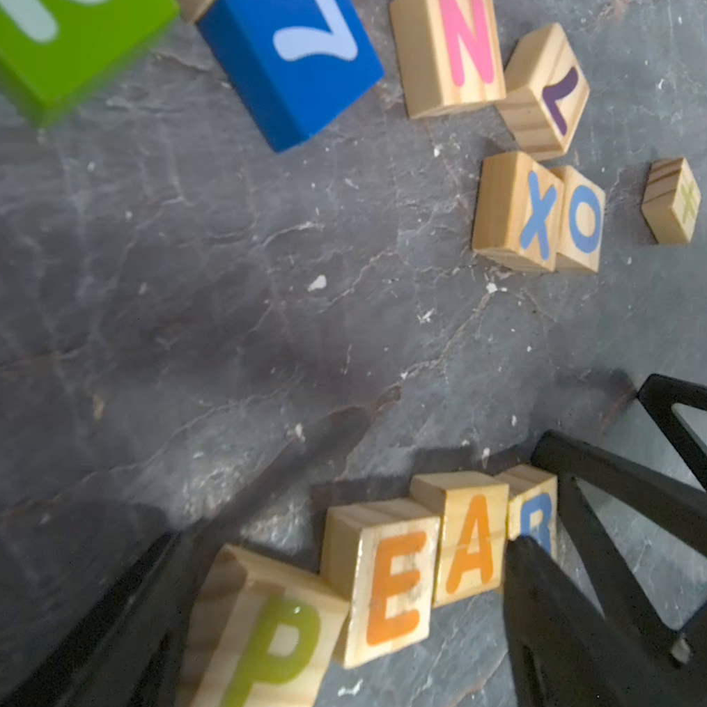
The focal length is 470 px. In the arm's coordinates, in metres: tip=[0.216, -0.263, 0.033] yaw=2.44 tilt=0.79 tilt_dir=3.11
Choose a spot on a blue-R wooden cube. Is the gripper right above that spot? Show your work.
Blue-R wooden cube: at (283, 33)
Where the gripper would land: (282, 520)
Error right in the picture ≈ -0.009 m
Error up in the picture ≈ 0.101 m
Picture right, in the arm's axes = (cos(yaw), sin(yaw)) = (cos(2.44), sin(2.44)) = (-0.764, 0.645)
Picture up, in the arm's axes = (-sin(yaw), cos(yaw)) = (-0.645, -0.764)
Move = error right × picture right + error up × picture up = -0.009 × (-0.764, 0.645) + 0.101 × (-0.645, -0.764) = (-0.058, -0.083) m
Target = tip + move = (0.216, -0.263) + (-0.058, -0.083) = (0.158, -0.346) m
Distance to move = √((-0.058)² + (-0.083)²) = 0.101 m
Lined up (within 0.02 m)? 0.101 ≥ 0.02, so no
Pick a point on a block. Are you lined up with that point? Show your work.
Block: at (446, 35)
Where the gripper would land: (282, 520)
Error right in the picture ≈ 0.041 m
Error up in the picture ≈ 0.116 m
Picture right, in the arm's axes = (cos(yaw), sin(yaw)) = (cos(2.44), sin(2.44)) = (-0.764, 0.645)
Picture up, in the arm's axes = (-sin(yaw), cos(yaw)) = (-0.645, -0.764)
Move = error right × picture right + error up × picture up = 0.041 × (-0.764, 0.645) + 0.116 × (-0.645, -0.764) = (-0.106, -0.062) m
Target = tip + move = (0.216, -0.263) + (-0.106, -0.062) = (0.110, -0.325) m
Distance to move = √((-0.106)² + (-0.062)²) = 0.123 m
Lined up (within 0.02 m)? 0.123 ≥ 0.02, so no
